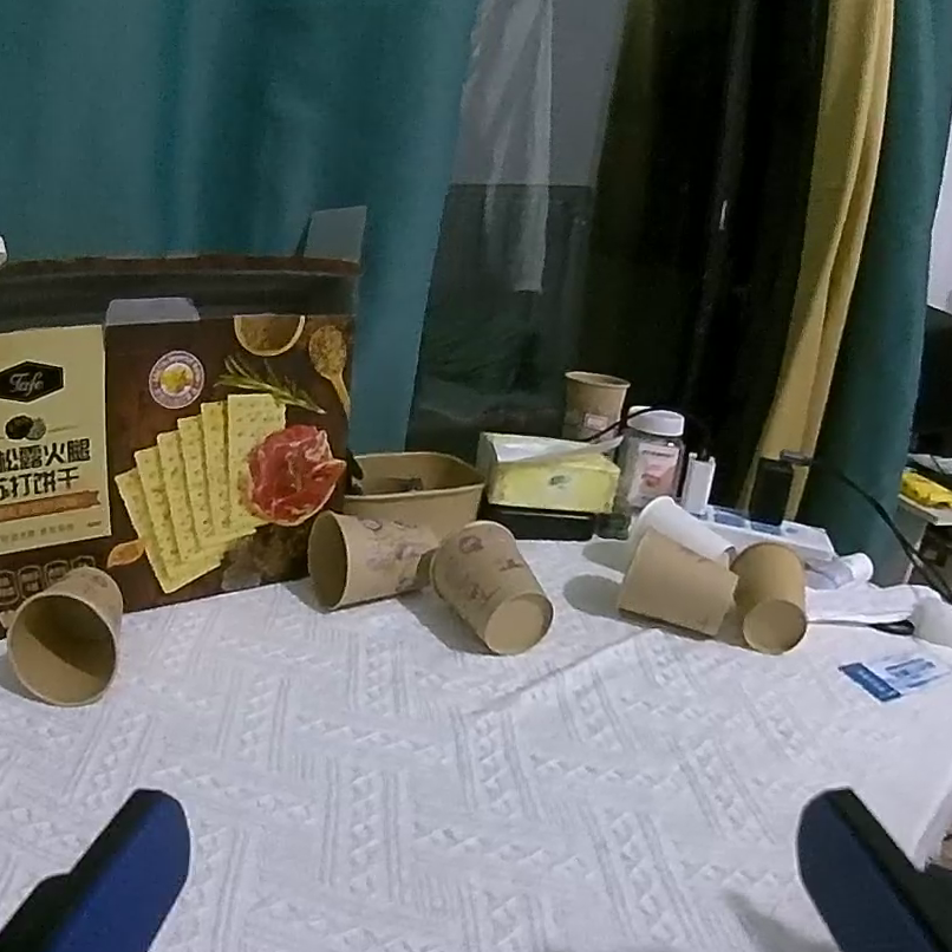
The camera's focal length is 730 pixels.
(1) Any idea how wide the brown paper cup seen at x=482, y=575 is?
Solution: About 0.061m.
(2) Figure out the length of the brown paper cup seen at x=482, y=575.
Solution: Approximately 0.100m.
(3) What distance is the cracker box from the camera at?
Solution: I'd say 0.456m.
